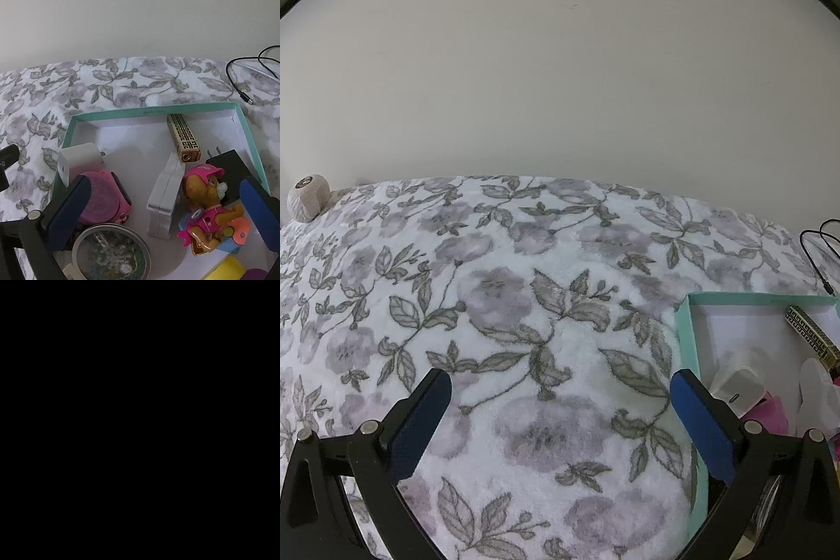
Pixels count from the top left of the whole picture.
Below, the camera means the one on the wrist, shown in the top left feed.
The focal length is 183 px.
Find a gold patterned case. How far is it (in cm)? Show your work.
Pixel: (185, 137)
Endpoints: (173, 141), (192, 134)
Apparent size = sqrt((192 - 173)^2 + (141 - 134)^2) = 20 px
Physical size ≈ 2.2 cm
Distance = focal length * physical size / apparent size = 183 * 2.2 / 20 = 20.1 cm
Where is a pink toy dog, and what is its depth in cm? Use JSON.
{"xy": [208, 205], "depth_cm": 13.9}
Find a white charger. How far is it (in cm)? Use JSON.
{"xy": [78, 157], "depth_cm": 16.9}
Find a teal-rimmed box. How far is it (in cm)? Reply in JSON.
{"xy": [155, 111], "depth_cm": 23.8}
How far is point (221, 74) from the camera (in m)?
0.318
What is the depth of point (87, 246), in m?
0.120
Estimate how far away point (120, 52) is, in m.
0.399
